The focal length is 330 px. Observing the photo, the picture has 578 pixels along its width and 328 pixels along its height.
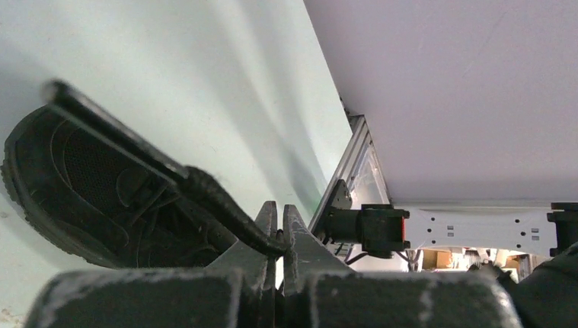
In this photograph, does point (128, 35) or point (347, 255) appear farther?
point (347, 255)

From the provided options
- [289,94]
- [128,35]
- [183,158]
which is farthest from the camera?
[289,94]

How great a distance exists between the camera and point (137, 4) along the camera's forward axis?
0.329 metres

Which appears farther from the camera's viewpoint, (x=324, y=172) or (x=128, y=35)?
(x=324, y=172)

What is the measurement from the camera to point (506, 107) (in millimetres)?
658

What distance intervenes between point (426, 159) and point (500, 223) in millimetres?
375

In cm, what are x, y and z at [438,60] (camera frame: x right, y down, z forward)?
(29.6, -20.5, 65.3)

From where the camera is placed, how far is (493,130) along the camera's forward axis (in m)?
0.700

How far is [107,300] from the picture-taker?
3.2 cm

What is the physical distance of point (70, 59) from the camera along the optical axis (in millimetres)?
274

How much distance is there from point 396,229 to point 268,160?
23.0cm

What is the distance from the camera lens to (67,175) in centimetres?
21.3

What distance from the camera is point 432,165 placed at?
0.822m

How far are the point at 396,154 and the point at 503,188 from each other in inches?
10.35

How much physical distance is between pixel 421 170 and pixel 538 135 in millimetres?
257

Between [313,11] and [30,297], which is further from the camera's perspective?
[313,11]

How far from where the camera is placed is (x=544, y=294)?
0.195m

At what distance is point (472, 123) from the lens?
27.89 inches

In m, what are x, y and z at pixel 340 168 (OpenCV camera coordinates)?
(0.106, 0.009, 0.686)

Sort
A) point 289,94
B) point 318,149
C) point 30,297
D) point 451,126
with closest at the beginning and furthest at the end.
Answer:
point 30,297 < point 289,94 < point 318,149 < point 451,126

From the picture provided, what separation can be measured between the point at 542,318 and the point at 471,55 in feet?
1.853

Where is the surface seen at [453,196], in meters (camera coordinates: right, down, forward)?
(0.434, 0.086, 0.862)

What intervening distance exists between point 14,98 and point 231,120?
0.231 metres
